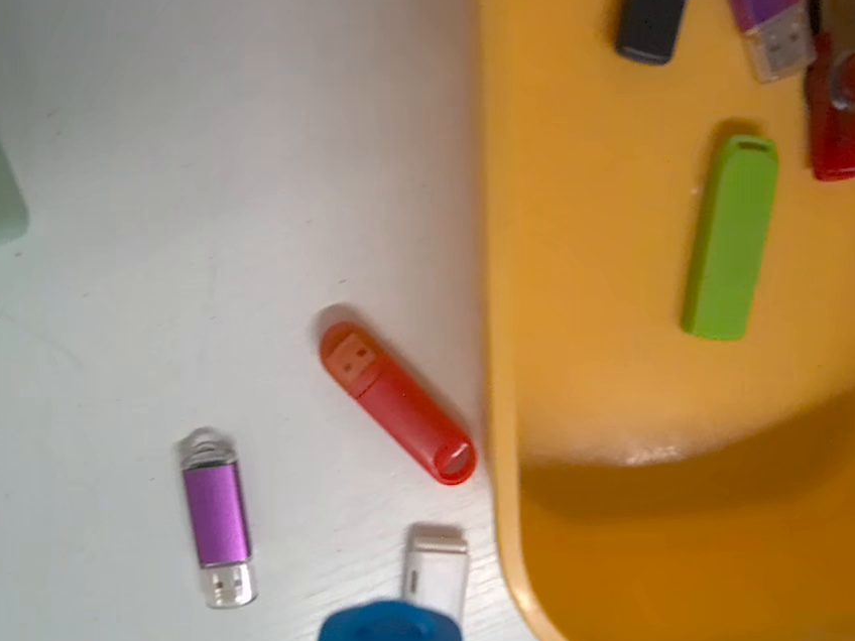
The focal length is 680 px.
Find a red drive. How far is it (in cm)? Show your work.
Location: (395, 400)
Endpoints: (325, 326), (472, 473)
Span in pixels = √((472 - 325)² + (473 - 326)²) = 208 px
Real span ≈ 6.5 cm
Depth = focal length · real span / span in pixels = 680 · 6.5 / 208 = 21.2 cm
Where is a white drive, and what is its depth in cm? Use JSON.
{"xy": [434, 565], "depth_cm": 22.7}
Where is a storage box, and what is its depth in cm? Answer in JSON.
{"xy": [802, 538], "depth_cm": 23.5}
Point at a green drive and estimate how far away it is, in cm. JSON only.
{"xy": [732, 236], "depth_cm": 20.8}
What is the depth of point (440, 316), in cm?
21.6
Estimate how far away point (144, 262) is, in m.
0.20
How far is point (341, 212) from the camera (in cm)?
20.6
